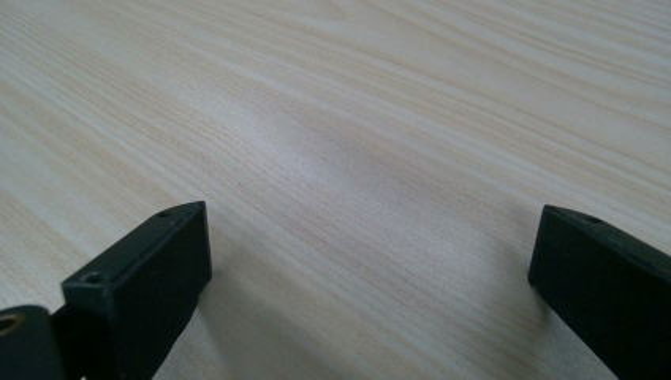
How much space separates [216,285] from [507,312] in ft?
0.270

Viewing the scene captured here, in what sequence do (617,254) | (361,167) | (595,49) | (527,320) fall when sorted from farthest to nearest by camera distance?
(595,49) > (361,167) > (527,320) > (617,254)

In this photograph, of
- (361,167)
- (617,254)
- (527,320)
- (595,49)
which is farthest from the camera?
(595,49)

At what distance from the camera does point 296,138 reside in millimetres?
121

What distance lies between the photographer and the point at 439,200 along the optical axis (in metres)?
0.111

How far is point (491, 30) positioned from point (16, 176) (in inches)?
7.37

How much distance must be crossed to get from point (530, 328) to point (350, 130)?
8.2cm

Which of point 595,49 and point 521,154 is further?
point 595,49

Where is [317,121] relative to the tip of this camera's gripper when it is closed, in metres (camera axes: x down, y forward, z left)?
(-0.031, 0.012, 0.015)

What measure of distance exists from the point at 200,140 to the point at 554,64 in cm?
14.1

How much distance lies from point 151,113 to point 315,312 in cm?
9.3

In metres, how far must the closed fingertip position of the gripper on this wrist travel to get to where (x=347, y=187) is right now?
0.009

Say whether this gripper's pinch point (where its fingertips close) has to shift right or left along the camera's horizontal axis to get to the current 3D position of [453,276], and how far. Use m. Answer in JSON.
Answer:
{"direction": "right", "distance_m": 0.026}

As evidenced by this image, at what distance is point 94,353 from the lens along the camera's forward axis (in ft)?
0.168

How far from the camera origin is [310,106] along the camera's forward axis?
128mm

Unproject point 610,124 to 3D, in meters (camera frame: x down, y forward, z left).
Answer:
(-0.024, 0.124, -0.100)

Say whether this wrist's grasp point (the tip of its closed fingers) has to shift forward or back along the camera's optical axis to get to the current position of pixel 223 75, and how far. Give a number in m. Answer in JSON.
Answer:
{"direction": "forward", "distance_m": 0.022}

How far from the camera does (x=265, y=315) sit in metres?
0.094

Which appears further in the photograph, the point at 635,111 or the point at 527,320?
the point at 635,111

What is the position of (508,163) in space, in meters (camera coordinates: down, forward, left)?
(-0.009, 0.117, -0.059)

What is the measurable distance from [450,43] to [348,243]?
3.81 inches

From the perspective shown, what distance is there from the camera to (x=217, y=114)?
126mm

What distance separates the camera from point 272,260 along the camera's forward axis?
10.2cm

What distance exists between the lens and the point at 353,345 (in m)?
0.091

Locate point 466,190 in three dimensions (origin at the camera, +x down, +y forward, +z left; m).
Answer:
(0.000, 0.112, -0.043)

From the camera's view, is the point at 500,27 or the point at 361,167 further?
the point at 500,27

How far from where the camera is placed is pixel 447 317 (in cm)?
9.4
